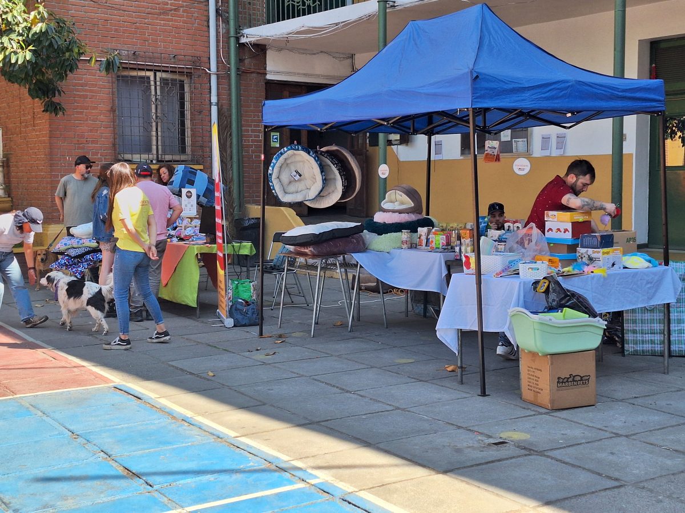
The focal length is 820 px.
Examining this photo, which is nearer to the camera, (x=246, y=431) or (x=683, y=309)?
(x=246, y=431)

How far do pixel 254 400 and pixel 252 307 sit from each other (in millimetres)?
3054

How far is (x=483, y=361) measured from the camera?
6.04 meters

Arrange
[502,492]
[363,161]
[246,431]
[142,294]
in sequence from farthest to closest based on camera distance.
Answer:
[363,161] > [142,294] > [246,431] > [502,492]

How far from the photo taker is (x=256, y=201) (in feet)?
49.8

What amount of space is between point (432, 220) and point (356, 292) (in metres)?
1.15

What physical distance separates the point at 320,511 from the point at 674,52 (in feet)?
30.7

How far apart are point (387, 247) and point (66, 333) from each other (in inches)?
140

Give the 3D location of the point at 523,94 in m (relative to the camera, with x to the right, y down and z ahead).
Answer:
(1.34, -1.20, 6.07)

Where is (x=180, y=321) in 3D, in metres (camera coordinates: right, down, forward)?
(-1.87, 0.75, 9.45)

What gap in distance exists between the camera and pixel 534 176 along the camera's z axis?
41.3ft

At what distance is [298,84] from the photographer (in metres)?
15.6

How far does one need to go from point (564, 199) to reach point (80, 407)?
13.9 ft

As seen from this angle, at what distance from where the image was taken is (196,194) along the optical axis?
10.9 meters

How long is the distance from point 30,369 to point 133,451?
263 centimetres

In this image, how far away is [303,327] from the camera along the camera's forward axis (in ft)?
29.3

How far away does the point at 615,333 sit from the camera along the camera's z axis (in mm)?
7766

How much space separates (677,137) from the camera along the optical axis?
444 inches

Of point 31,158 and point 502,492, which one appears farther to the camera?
point 31,158

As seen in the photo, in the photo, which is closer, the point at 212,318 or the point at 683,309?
the point at 683,309

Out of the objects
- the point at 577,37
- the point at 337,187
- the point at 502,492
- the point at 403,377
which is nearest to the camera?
the point at 502,492

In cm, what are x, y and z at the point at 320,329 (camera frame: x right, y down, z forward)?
(-24, 78, 881)

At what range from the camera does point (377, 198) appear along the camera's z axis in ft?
51.4
